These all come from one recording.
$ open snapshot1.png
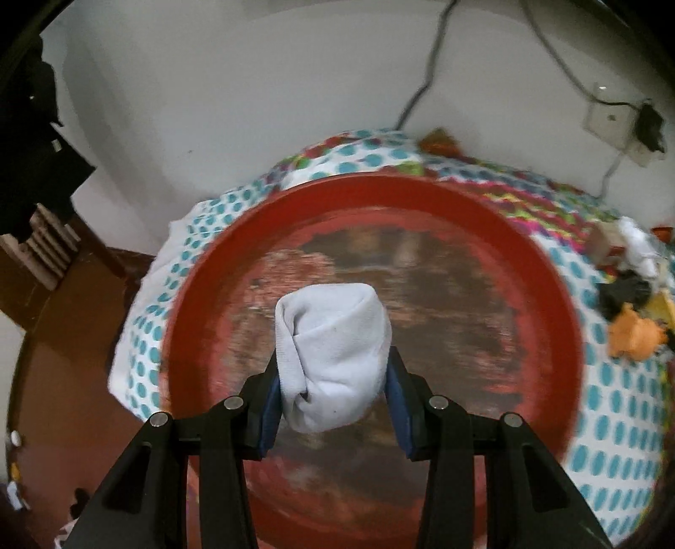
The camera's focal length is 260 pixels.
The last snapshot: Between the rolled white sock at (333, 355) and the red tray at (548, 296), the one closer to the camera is the rolled white sock.
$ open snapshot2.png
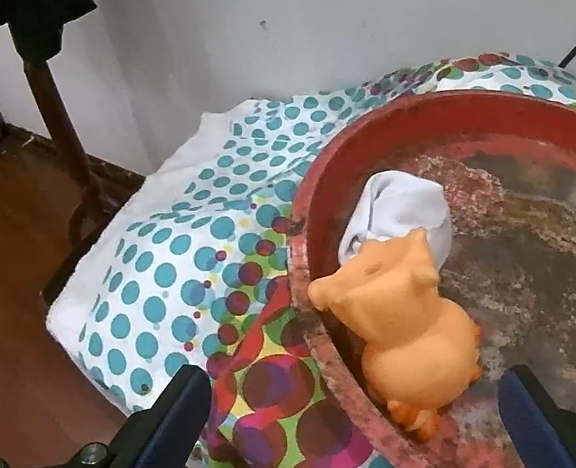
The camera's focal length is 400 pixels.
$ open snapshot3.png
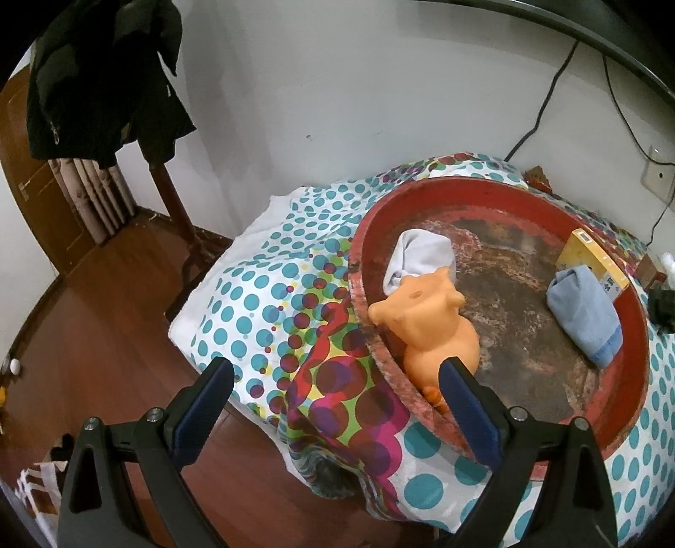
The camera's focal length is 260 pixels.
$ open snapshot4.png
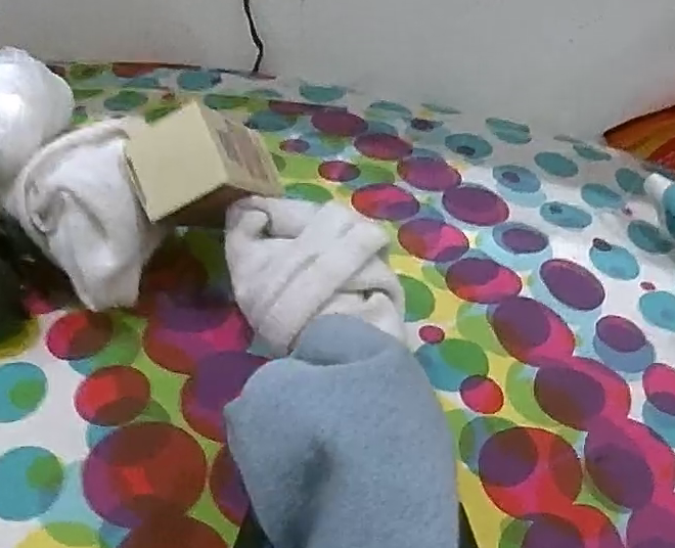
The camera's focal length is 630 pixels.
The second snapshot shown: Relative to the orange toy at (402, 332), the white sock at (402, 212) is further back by 5 cm.
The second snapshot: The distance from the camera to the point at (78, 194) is 135 cm.
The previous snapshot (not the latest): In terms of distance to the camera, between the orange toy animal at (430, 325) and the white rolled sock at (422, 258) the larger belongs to the white rolled sock.
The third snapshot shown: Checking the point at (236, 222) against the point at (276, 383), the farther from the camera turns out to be the point at (236, 222).
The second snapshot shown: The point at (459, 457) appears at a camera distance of 14 cm.
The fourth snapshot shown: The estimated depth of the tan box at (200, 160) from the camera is 18 cm.
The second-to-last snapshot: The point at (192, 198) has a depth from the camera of 108 cm.
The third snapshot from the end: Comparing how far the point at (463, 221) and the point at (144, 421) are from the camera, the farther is the point at (463, 221).
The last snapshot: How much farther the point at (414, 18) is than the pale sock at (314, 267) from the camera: 14 cm.
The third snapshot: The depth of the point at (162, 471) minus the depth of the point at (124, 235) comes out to -155 cm.
